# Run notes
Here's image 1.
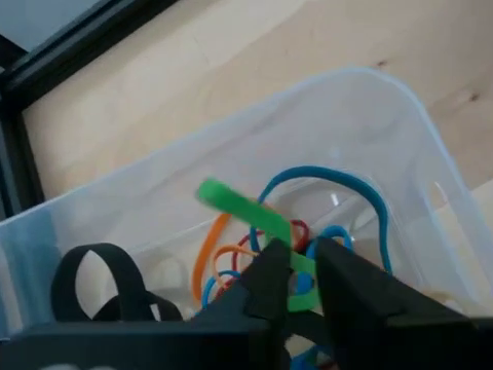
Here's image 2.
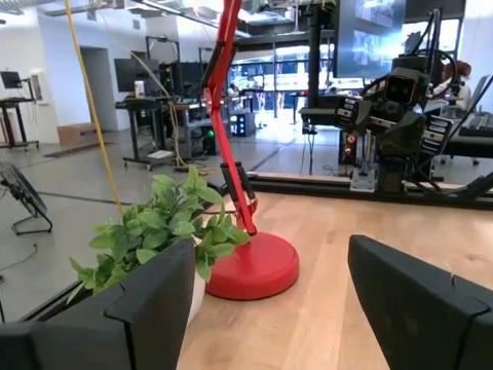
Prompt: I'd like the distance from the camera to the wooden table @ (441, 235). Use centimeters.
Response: 55.1 cm

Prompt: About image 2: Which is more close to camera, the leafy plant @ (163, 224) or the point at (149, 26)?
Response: the leafy plant @ (163, 224)

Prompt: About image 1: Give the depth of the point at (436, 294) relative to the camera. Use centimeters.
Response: 15.1 cm

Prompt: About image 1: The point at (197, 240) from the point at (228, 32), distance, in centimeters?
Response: 14.1 cm

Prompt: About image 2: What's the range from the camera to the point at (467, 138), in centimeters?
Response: 105.5 cm

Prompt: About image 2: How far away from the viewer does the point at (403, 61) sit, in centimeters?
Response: 57.9 cm

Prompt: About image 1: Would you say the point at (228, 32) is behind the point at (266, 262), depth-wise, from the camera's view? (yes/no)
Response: yes

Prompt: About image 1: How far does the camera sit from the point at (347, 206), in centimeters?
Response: 17.8 cm

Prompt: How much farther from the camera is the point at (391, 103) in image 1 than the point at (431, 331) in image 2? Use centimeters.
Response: 11.4 cm

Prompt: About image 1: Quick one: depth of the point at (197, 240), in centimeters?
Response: 20.2 cm

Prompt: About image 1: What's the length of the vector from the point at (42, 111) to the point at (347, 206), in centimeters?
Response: 24.1 cm

